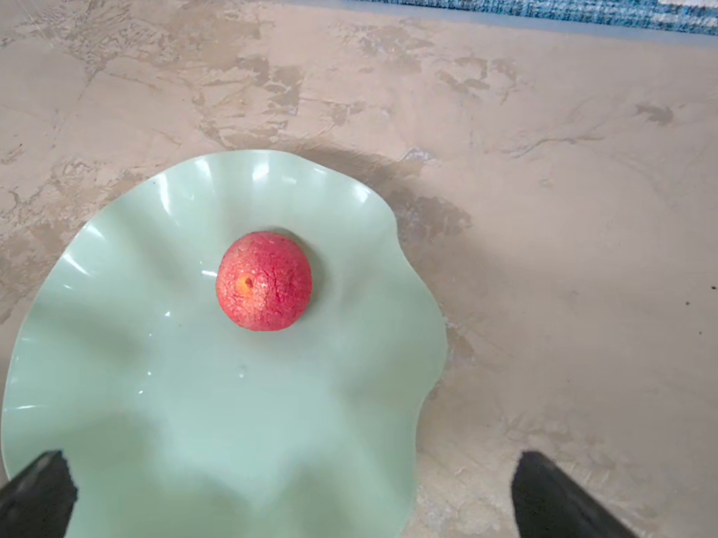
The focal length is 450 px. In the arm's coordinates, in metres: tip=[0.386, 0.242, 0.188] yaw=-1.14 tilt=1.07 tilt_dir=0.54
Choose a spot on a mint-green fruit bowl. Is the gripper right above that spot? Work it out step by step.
Mint-green fruit bowl: at (212, 421)
Spot straight below the gripper: (343, 516)
Offset right in the picture ≈ -0.079 m
Offset up in the picture ≈ 0.049 m
Picture right, in the arm's axes = (cos(yaw), sin(yaw)) = (cos(-1.14), sin(-1.14)) = (0.418, -0.909)
Picture up, in the arm's axes = (-sin(yaw), cos(yaw)) = (0.909, 0.418)
Move = offset right × picture right + offset up × picture up = -0.079 × (0.418, -0.909) + 0.049 × (0.909, 0.418) = (0.012, 0.092) m
Goal = tip + move = (0.386, 0.242) + (0.012, 0.092) = (0.398, 0.334) m
Length of the move = √(0.012² + 0.092²) = 0.093 m
Lined up (within 0.02 m)? 0.093 ≥ 0.02, so no
